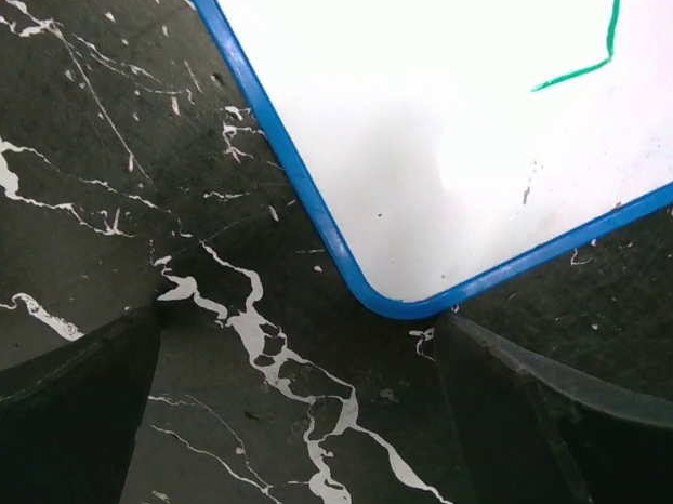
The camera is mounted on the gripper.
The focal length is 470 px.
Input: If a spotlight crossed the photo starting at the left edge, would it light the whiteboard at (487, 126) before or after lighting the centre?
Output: After.
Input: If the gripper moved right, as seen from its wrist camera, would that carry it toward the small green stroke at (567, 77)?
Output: Yes.
